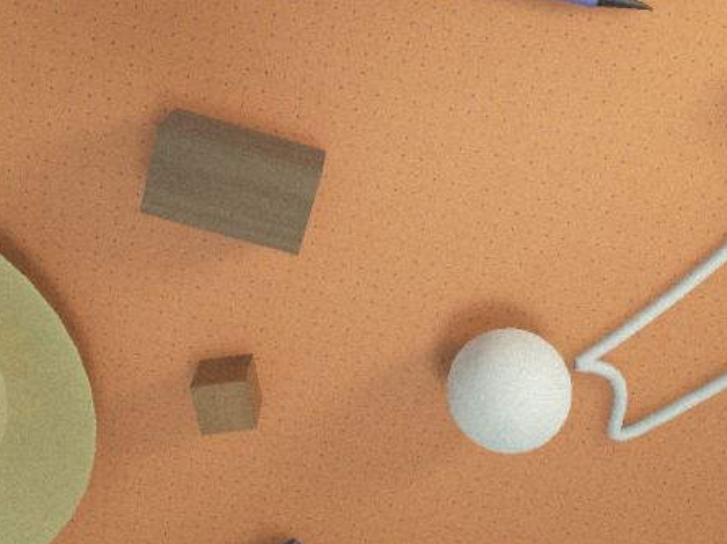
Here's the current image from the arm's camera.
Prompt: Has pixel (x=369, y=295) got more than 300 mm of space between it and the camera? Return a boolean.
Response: true

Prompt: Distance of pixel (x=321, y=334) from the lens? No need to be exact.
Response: ~408 mm

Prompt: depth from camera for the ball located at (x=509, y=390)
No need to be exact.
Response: ~359 mm

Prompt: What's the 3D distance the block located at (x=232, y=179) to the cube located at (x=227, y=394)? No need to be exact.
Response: ~107 mm

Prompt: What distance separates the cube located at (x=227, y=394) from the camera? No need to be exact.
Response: ~391 mm

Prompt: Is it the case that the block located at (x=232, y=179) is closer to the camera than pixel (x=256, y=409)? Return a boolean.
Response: true

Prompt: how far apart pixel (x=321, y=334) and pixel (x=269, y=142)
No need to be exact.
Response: ~101 mm

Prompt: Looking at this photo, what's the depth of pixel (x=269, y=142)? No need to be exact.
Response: ~358 mm

